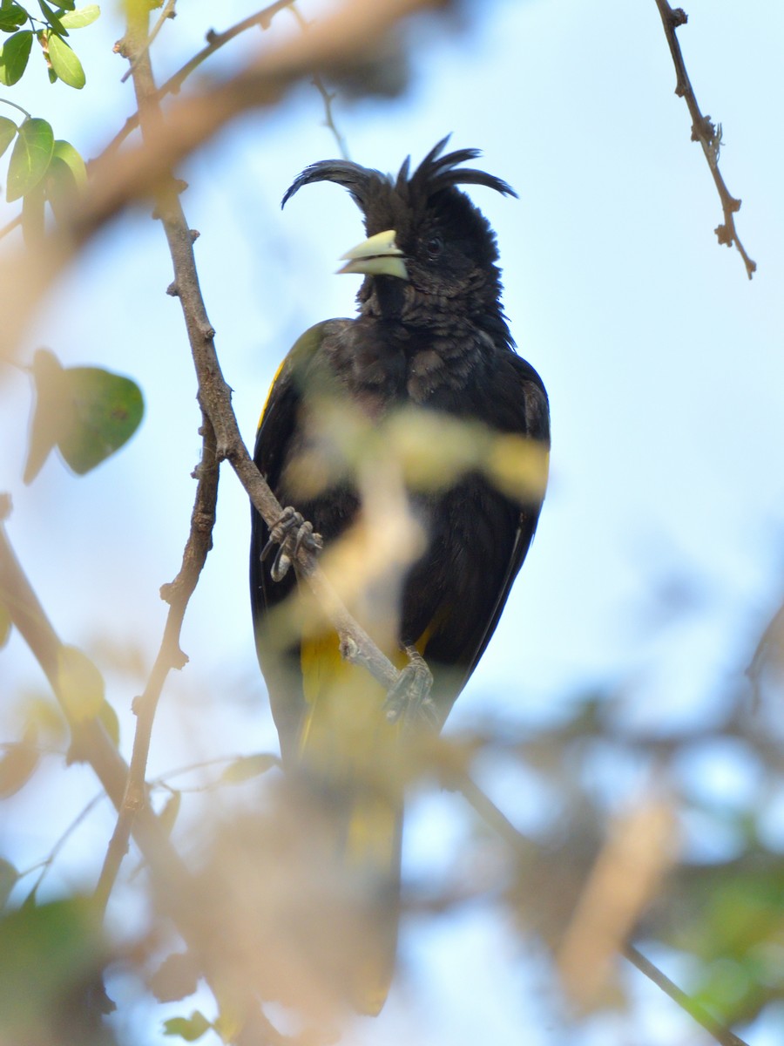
Input: Which of the point at (402, 209) and the point at (111, 403) is at the front, depth-wise? Return JSON.
Output: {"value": "point at (111, 403)"}
Input: what's the real distance the bird at (432, 506) to the point at (428, 390)
Answer in cm. Return JSON.
Output: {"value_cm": 4.1}
Input: What's the z-distance of the bird at (432, 506) from the camera? Answer in cm. Return JSON.
Output: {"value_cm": 62.6}
